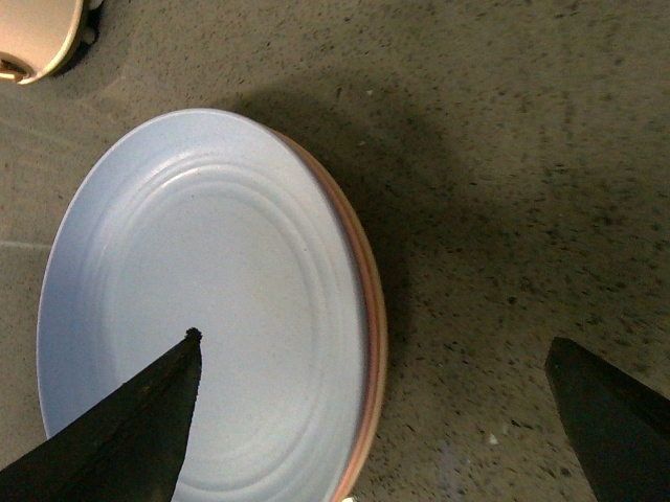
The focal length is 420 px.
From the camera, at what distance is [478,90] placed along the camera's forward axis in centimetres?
17.2

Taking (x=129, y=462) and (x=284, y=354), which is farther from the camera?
(x=284, y=354)

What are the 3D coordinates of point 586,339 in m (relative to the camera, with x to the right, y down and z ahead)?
(0.089, 0.029, 0.146)

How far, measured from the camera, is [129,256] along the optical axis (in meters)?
0.25

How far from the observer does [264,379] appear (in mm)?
198

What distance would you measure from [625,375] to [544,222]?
8.2 cm

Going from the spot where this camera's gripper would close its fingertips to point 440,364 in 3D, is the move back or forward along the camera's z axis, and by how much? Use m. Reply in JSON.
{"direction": "forward", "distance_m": 0.074}

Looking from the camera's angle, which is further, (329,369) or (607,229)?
(329,369)

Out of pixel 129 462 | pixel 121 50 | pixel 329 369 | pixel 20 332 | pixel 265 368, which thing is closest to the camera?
pixel 129 462

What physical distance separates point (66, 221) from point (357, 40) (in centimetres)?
19.1

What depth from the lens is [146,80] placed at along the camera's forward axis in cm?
29.7

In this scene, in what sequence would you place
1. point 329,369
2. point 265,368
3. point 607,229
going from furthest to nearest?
1. point 265,368
2. point 329,369
3. point 607,229

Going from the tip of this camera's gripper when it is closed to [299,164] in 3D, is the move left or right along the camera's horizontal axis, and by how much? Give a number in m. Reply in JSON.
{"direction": "left", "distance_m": 0.022}

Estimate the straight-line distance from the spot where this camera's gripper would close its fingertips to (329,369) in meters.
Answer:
0.08

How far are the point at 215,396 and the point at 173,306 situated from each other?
5.6 centimetres

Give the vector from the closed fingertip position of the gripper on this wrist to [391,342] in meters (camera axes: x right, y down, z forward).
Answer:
(0.017, 0.016, 0.085)

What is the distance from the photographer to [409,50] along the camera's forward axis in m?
0.19

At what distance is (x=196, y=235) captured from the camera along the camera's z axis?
0.23m

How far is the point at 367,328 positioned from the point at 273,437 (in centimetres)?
8.3

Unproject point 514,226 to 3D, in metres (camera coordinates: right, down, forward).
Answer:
(0.069, -0.011, 0.160)

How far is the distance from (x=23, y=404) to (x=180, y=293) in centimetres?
24.7

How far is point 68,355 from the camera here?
0.25 m

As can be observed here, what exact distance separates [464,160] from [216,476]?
0.633 feet

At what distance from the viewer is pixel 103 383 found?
0.812 ft

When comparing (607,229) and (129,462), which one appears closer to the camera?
(129,462)

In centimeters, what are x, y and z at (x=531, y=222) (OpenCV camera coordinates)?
(7.4, -1.3, 15.7)

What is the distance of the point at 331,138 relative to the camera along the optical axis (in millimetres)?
209
